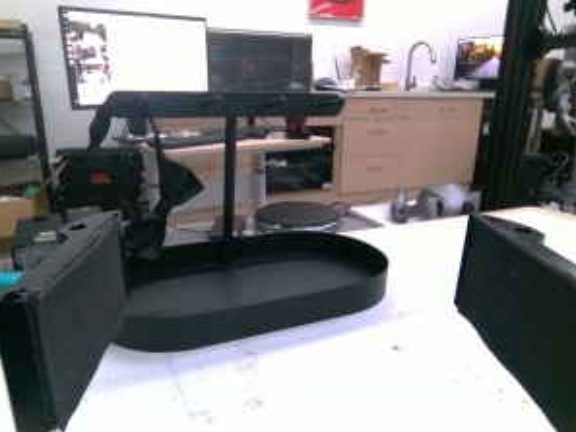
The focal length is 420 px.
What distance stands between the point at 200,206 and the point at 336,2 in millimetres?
2221

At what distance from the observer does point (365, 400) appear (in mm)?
281

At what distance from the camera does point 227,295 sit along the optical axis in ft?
1.36

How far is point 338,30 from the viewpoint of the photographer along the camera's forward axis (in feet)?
11.09

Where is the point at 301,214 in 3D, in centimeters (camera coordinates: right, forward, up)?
(4.4, 152.2, 0.7)

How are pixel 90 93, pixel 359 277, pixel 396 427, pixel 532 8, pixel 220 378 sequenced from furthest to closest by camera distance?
1. pixel 90 93
2. pixel 532 8
3. pixel 359 277
4. pixel 220 378
5. pixel 396 427

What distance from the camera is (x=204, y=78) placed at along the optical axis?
1844 mm

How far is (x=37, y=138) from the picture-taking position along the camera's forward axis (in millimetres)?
2520

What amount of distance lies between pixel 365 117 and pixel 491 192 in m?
1.68

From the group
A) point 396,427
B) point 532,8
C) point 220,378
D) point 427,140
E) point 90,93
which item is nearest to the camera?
point 396,427

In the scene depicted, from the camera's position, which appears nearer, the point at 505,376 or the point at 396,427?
the point at 396,427

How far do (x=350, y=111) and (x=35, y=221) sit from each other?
85.88 inches

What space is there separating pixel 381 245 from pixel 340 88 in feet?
8.95

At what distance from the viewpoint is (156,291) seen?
0.42 meters

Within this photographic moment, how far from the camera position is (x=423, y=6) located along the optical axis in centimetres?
362.3

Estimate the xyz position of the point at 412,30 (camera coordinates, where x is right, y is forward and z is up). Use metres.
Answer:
(1.034, 3.636, 1.569)

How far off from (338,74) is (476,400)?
129.38 inches

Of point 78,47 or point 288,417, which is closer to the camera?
point 288,417

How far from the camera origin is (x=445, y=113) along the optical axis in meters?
3.42

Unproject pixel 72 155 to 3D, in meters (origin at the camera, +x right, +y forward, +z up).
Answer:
(-1.321, 2.468, 0.369)

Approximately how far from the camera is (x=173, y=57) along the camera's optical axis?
1.73 meters

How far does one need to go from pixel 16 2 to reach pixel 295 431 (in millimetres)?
3134

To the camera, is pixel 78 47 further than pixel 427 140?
No
